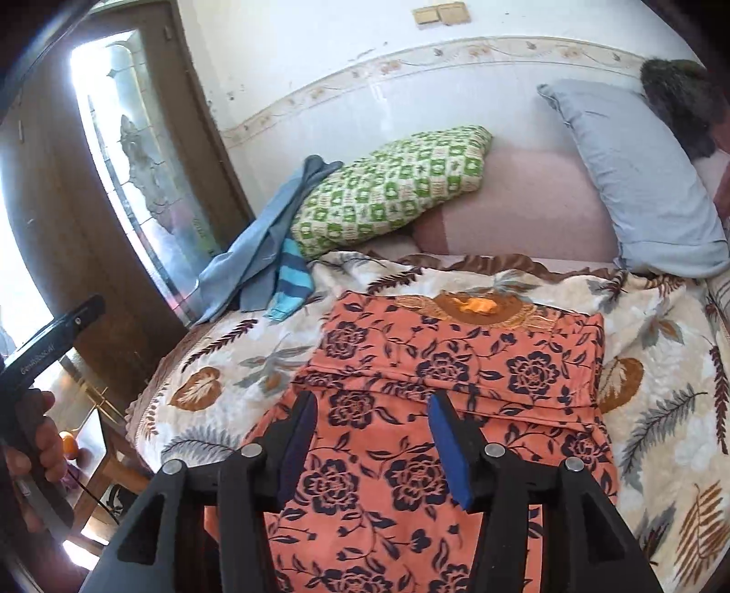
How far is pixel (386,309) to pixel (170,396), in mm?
504 mm
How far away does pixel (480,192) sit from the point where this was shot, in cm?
57.1 cm
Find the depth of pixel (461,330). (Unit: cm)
42.4 cm
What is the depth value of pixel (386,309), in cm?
49.2 cm
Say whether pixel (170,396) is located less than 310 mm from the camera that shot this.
no
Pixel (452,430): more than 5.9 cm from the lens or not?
yes
